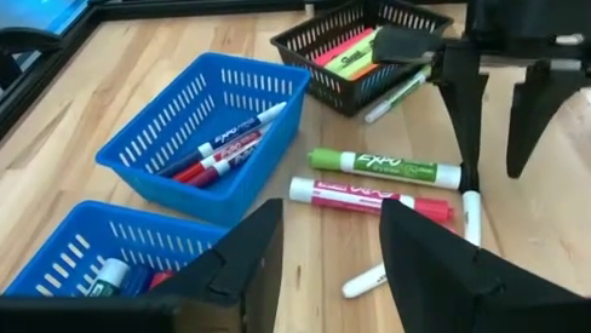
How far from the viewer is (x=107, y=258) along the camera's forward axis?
0.887 ft

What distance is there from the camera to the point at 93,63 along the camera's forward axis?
0.486 meters

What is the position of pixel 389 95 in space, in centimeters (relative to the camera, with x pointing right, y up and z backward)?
(9.5, 7.3, -39.6)

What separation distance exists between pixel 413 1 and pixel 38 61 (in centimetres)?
48.9

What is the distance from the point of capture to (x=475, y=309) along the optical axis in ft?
0.200

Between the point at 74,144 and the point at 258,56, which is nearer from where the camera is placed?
the point at 74,144

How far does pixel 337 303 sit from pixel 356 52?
0.268 metres

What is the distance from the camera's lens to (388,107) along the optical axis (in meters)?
0.379

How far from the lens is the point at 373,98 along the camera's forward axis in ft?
1.259

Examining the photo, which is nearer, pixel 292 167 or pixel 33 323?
pixel 33 323

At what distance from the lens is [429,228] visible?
86 millimetres

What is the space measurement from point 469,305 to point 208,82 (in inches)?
13.78

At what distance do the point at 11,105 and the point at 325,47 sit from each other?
345 millimetres

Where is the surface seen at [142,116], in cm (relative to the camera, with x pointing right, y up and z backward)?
(-12.3, 4.0, -31.3)

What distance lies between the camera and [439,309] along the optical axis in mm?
73

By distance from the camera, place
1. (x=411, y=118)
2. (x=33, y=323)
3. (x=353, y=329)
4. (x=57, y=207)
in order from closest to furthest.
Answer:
(x=33, y=323) → (x=353, y=329) → (x=57, y=207) → (x=411, y=118)

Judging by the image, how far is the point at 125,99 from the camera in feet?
1.403

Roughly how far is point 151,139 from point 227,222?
0.336 ft

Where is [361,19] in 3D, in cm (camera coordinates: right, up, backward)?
(7.8, 17.3, -45.4)

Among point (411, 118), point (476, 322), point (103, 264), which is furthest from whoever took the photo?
point (411, 118)

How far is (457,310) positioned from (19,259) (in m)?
0.332

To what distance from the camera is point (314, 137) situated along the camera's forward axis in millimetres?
363

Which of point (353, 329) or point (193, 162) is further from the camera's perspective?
point (193, 162)
